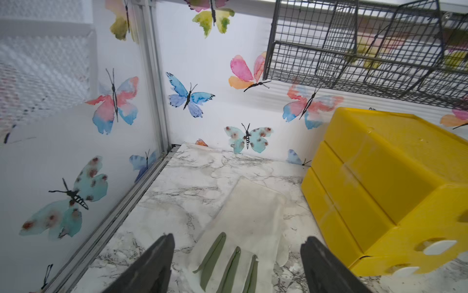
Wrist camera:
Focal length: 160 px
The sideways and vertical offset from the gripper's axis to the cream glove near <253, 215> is 3.9 centimeters right and 20.1 centimeters down.
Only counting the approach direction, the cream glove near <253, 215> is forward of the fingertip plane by 20.3 centimeters.
